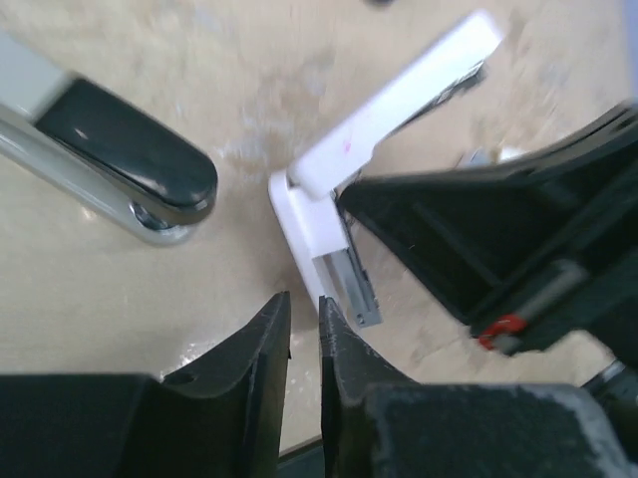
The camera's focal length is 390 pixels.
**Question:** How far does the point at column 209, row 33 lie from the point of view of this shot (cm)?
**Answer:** ~22.1 cm

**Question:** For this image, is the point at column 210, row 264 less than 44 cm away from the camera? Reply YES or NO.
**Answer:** YES

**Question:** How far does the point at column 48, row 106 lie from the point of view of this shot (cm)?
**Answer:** ~13.1 cm

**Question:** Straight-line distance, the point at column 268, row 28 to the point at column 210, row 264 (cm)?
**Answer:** ~15.1 cm

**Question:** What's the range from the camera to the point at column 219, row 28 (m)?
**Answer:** ~0.224 m

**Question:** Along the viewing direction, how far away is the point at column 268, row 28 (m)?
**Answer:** ~0.242 m

